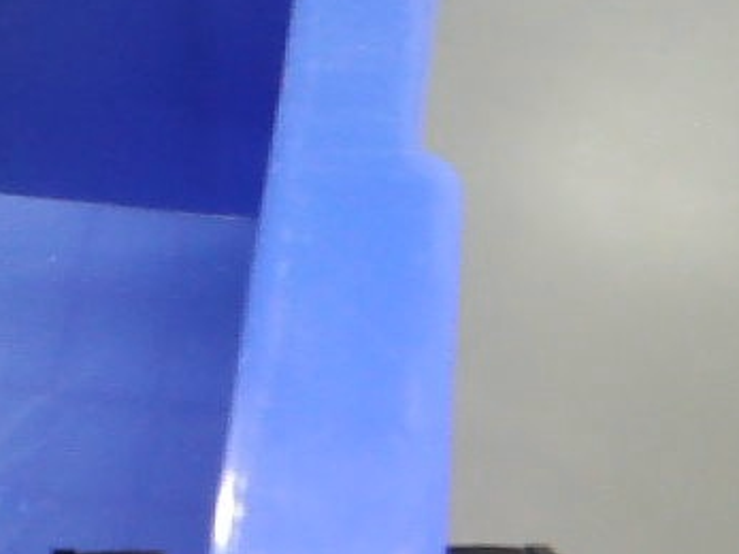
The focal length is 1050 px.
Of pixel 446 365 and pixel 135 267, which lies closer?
pixel 446 365

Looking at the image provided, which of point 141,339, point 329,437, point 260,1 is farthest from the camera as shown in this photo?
point 141,339

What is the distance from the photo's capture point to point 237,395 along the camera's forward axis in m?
0.10

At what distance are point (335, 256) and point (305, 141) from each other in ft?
0.04

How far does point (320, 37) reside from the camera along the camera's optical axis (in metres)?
0.12

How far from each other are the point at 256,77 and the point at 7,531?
12.9 centimetres

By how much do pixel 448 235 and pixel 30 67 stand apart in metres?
0.15

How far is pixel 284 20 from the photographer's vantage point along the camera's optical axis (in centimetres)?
23.5

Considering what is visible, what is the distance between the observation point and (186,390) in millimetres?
306

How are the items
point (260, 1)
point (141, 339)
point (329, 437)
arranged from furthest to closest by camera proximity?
1. point (141, 339)
2. point (260, 1)
3. point (329, 437)

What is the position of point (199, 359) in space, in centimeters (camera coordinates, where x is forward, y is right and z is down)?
(31.2, -5.1, 2.5)

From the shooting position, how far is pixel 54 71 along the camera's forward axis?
0.769 feet

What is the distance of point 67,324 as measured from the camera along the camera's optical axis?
28.8cm

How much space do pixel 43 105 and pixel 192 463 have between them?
0.11 m

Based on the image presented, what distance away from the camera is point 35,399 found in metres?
0.27

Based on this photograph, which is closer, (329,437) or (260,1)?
(329,437)

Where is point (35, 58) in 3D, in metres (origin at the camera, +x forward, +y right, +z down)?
(0.230, -0.074, -0.048)

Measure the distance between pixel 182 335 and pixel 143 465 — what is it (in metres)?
0.05

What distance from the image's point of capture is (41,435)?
0.879 ft

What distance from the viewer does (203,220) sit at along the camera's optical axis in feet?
1.08

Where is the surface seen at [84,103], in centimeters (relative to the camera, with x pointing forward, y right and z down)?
(24.4, -6.7, -4.1)
